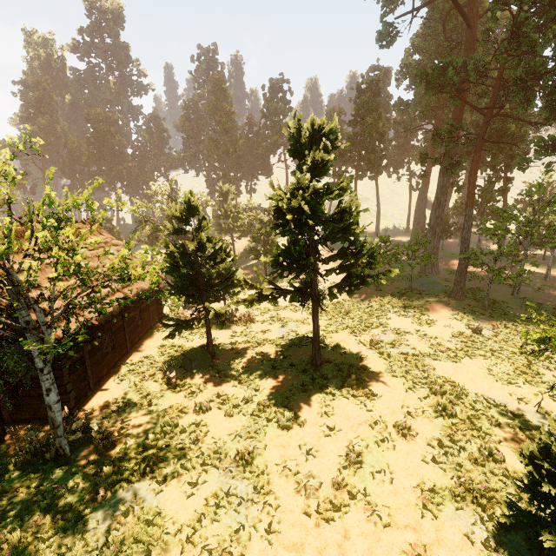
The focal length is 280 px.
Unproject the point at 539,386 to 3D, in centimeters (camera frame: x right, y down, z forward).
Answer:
(1128, 467, 1201)

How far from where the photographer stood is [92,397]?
1285cm

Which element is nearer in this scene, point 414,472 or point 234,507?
point 234,507

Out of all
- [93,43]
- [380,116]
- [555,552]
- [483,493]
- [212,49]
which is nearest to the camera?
[555,552]

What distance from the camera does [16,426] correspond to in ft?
36.3

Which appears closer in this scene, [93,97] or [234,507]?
[234,507]

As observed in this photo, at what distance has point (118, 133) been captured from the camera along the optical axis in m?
64.5

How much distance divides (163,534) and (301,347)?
9.87 m

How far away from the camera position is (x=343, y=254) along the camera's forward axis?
1283 centimetres

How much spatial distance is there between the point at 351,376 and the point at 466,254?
14.8m

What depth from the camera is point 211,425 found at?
1099 cm

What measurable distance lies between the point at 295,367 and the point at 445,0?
47.4 meters

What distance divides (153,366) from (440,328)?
17.6m

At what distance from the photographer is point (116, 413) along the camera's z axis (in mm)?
11867

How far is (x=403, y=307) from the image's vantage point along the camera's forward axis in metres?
21.7

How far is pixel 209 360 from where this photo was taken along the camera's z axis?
15039mm

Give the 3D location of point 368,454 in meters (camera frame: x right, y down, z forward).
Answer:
(3.01, 5.86, 9.21)

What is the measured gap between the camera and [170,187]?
35.9m

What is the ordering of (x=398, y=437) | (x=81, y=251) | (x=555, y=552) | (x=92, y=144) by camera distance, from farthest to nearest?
(x=92, y=144) > (x=81, y=251) > (x=398, y=437) > (x=555, y=552)

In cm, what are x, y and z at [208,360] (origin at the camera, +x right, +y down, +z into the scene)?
(-373, 443, 1500)

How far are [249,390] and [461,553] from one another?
8.57 meters

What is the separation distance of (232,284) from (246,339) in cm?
583

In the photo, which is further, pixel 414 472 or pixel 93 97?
pixel 93 97
